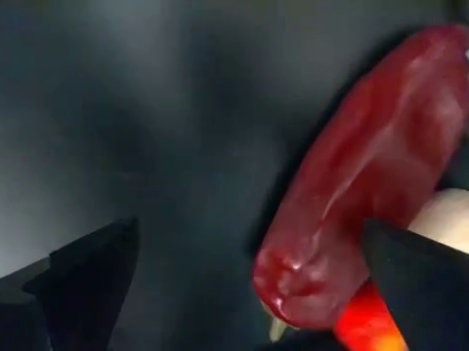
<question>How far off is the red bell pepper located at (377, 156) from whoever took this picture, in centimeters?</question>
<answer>Approx. 11.5 centimeters</answer>
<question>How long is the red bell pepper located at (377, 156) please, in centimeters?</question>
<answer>Approx. 12.9 centimeters</answer>
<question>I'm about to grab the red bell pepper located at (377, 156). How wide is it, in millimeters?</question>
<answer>Approx. 49 millimeters</answer>
